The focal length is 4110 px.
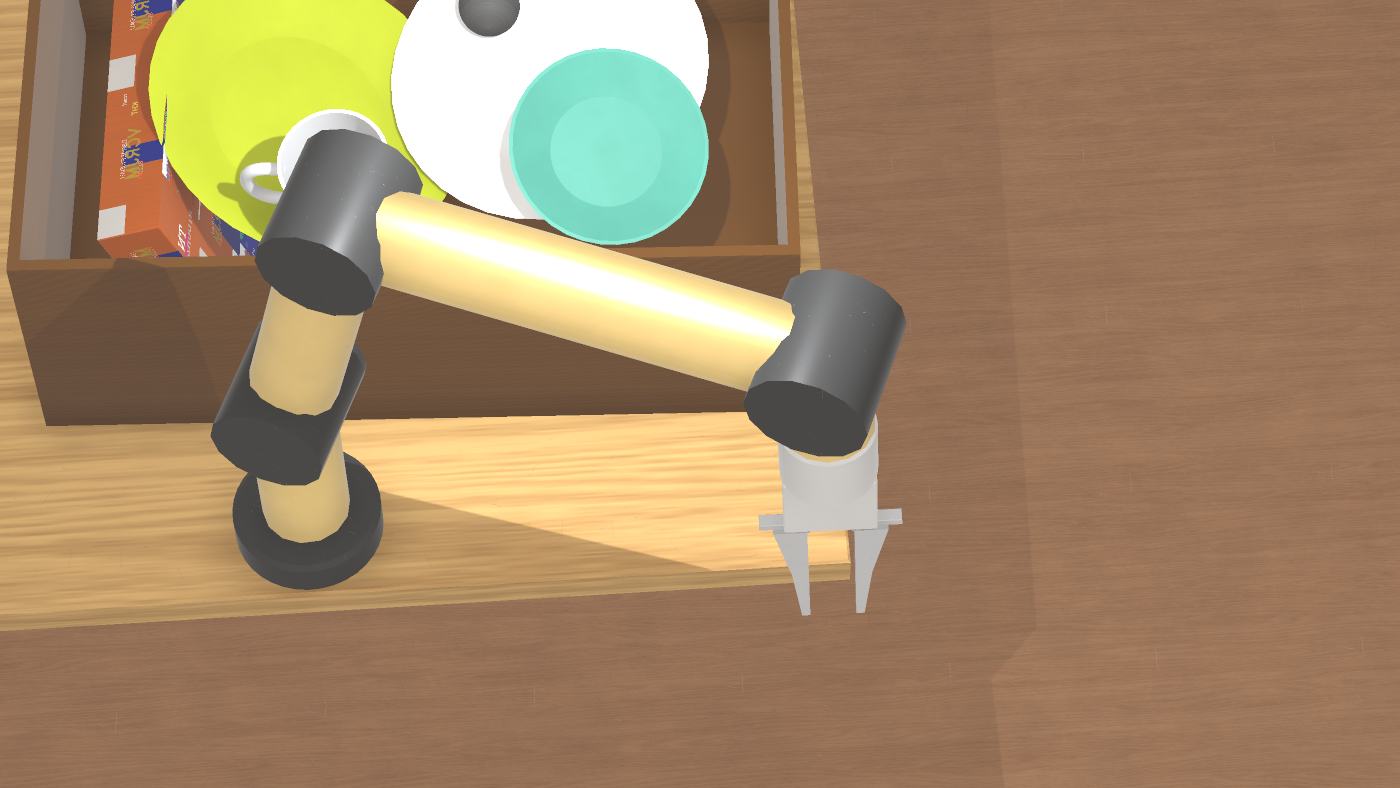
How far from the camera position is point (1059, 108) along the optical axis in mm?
4611

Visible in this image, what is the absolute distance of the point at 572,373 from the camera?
3.239 m

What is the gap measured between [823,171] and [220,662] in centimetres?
88.5

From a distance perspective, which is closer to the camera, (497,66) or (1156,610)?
(497,66)

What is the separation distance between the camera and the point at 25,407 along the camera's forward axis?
10.815 ft

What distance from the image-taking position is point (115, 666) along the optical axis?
13.876ft

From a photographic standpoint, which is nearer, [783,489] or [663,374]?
[783,489]

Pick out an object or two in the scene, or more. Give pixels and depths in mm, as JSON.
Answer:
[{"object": "plate", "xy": [608, 146], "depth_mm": 3220}]

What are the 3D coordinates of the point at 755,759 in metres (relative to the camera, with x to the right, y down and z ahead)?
(0.056, 0.371, 4.168)

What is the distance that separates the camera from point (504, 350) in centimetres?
320.9

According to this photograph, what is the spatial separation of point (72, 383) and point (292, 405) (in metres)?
0.295

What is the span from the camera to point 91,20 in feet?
11.410

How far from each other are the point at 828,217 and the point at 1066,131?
0.292 metres

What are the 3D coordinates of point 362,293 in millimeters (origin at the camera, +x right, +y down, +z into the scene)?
(-232, -69, 2823)

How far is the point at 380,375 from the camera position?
3235 mm

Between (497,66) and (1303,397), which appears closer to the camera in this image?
(497,66)

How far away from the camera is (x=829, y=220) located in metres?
4.529

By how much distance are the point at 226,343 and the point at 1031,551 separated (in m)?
1.334
